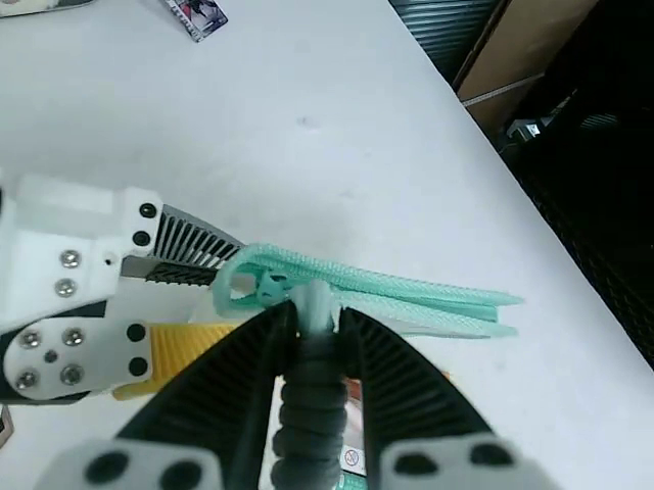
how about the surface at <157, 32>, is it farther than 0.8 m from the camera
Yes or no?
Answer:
no
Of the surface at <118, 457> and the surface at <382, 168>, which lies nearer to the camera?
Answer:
the surface at <118, 457>
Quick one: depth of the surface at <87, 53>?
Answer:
0.413 m
